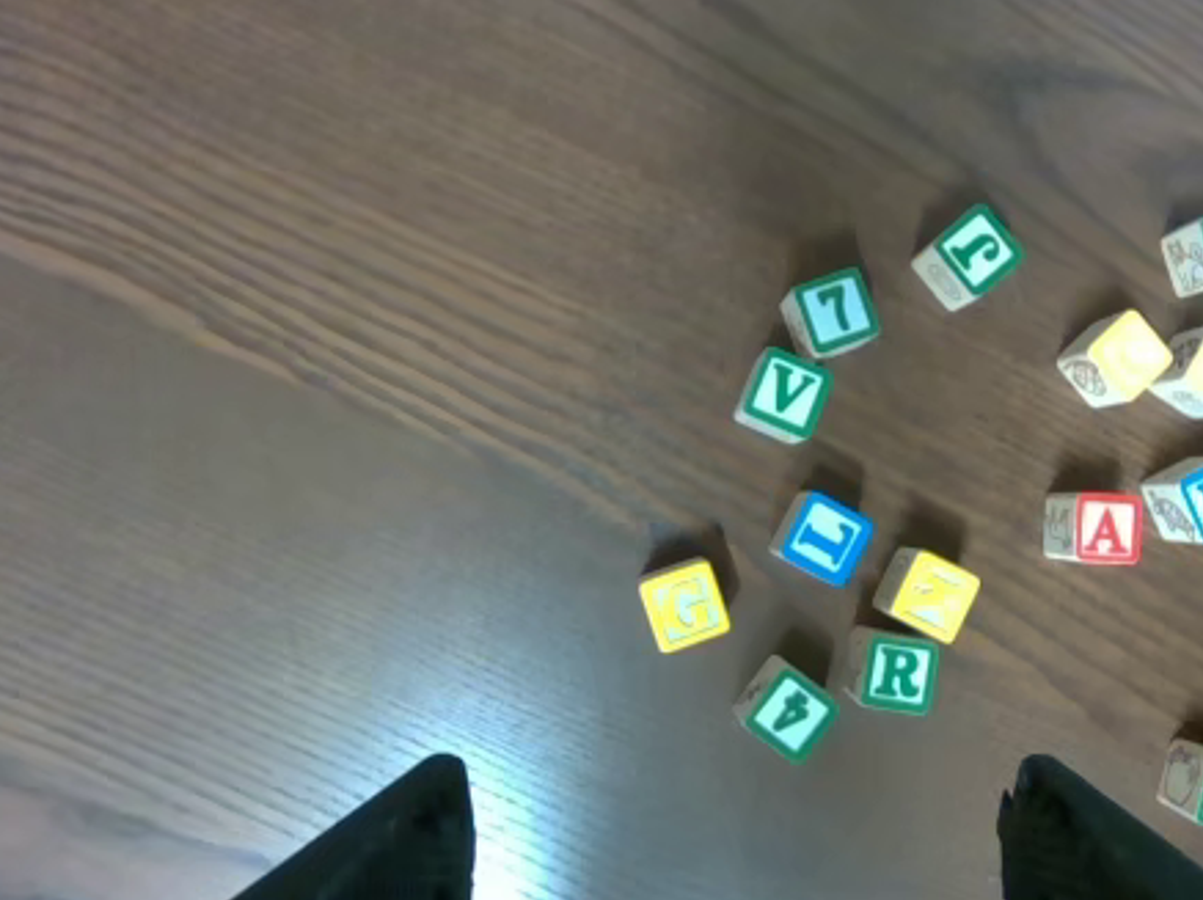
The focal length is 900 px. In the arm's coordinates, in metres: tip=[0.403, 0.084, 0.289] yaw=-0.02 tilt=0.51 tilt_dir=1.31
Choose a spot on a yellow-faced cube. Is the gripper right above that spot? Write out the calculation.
Yellow-faced cube: at (678, 590)
Spot straight below the gripper: (638, 602)
Offset right in the image: about 0.016 m
Offset up in the image: about 0.005 m
Image right, in the arm's axes = (cos(yaw), sin(yaw)) = (cos(-0.02), sin(-0.02)) = (1.000, -0.020)
Image up, in the arm's axes = (-sin(yaw), cos(yaw)) = (0.020, 1.000)
Move = offset right * image right + offset up * image up = 0.016 * (1.000, -0.020) + 0.005 * (0.020, 1.000) = (0.016, 0.005) m
Target = tip + move = (0.403, 0.084) + (0.016, 0.005) = (0.419, 0.089) m
Length of the move = sqrt(0.016^2 + 0.005^2) = 0.017 m
Lined up (within 0.02 m)? 0.017 < 0.02, so yes
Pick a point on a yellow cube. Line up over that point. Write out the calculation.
Yellow cube: at (929, 587)
Spot straight below the gripper: (638, 602)
Offset right in the image: about 0.120 m
Offset up in the image: about 0.006 m
Image right, in the arm's axes = (cos(yaw), sin(yaw)) = (cos(-0.02), sin(-0.02)) = (1.000, -0.020)
Image up, in the arm's axes = (-sin(yaw), cos(yaw)) = (0.020, 1.000)
Move = offset right * image right + offset up * image up = 0.120 * (1.000, -0.020) + 0.006 * (0.020, 1.000) = (0.120, 0.004) m
Target = tip + move = (0.403, 0.084) + (0.120, 0.004) = (0.523, 0.088) m
Length of the move = sqrt(0.120^2 + 0.004^2) = 0.120 m
Lined up to begin with (within 0.02 m)? 0.120 >= 0.02, so no
